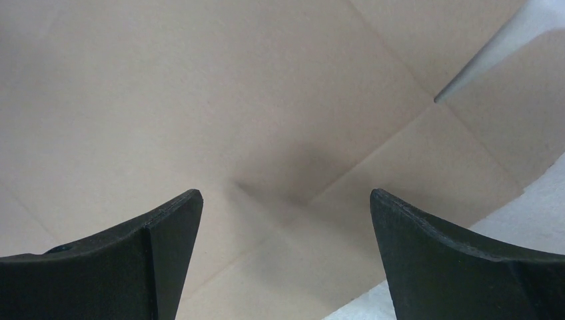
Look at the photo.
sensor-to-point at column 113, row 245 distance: 7.7 centimeters
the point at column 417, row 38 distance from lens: 14.2 centimeters
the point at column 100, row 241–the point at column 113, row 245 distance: 0.7 centimeters
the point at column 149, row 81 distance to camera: 17.2 centimeters
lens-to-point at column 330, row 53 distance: 15.1 centimeters
